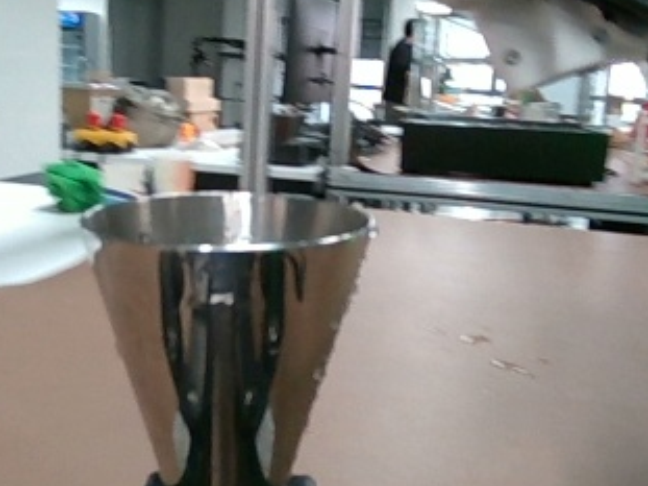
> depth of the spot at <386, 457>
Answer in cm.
around 47 centimeters
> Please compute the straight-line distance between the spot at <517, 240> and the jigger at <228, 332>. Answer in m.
around 1.10 meters
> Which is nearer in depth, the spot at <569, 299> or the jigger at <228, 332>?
the jigger at <228, 332>
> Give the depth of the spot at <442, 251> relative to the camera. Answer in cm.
around 107 centimeters
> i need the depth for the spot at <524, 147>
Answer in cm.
around 194 centimeters
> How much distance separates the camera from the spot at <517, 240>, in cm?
around 117 centimeters
